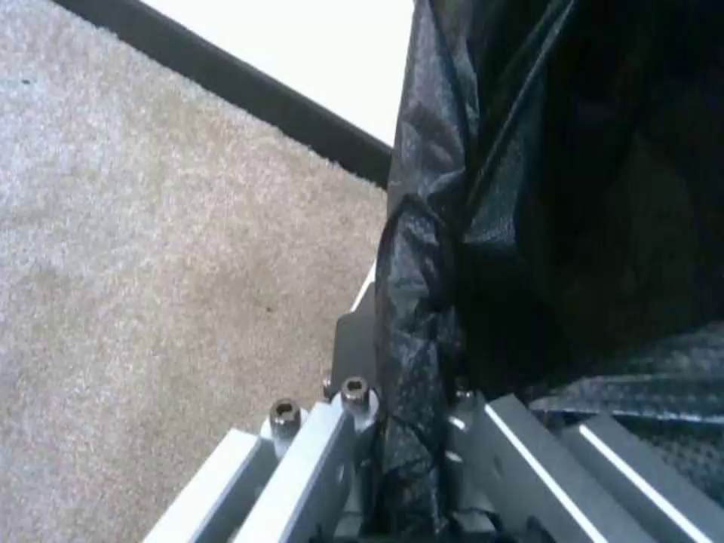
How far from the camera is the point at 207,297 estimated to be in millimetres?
383

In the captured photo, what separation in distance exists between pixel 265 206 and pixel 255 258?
59mm

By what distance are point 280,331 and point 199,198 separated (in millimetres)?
152

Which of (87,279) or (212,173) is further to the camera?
(212,173)

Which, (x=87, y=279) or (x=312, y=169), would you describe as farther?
(x=312, y=169)

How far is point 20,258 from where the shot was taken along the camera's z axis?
12.99 inches

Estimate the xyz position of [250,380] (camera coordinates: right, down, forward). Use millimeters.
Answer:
(-110, 79, 365)

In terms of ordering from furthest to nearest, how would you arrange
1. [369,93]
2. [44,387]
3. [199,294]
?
[369,93] > [199,294] > [44,387]

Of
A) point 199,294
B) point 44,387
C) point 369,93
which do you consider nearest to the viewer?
point 44,387

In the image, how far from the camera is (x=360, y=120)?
49.1cm

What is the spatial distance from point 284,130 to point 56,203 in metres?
0.263

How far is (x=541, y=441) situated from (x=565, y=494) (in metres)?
0.012

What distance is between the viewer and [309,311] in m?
0.419

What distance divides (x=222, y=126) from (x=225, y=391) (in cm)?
26.4

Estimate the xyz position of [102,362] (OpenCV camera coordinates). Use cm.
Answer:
(-23.1, 5.9, 32.5)

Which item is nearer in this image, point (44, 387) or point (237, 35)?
point (44, 387)

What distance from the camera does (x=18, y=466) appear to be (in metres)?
0.274

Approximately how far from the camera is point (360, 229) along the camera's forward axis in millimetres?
491

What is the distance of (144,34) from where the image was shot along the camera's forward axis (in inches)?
18.06

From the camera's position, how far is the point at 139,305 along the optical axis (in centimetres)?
35.5

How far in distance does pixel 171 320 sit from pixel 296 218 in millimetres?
171

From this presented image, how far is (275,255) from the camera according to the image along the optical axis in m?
0.431

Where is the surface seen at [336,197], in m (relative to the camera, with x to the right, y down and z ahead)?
(-0.033, -0.079, 0.499)
